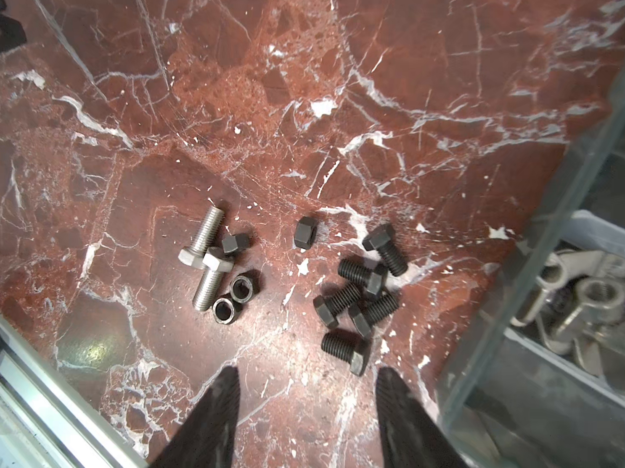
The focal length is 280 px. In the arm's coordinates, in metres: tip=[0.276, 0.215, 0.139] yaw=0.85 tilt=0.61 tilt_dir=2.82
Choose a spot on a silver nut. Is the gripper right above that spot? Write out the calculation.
Silver nut: at (215, 260)
Spot straight below the gripper: (349, 307)
Error right in the picture ~ -0.103 m
Error up in the picture ~ 0.029 m
Picture right, in the arm's axes = (cos(yaw), sin(yaw)) = (cos(0.85), sin(0.85)) = (0.660, 0.751)
Picture up, in the arm's axes = (-sin(yaw), cos(yaw)) = (-0.751, 0.660)
Move = error right * picture right + error up * picture up = -0.103 * (0.660, 0.751) + 0.029 * (-0.751, 0.660) = (-0.090, -0.058) m
Target = tip + move = (0.276, 0.215) + (-0.090, -0.058) = (0.186, 0.157) m
Length of the move = sqrt((-0.090)**2 + (-0.058)**2) = 0.107 m
Lined up (within 0.02 m)? 0.107 >= 0.02, so no
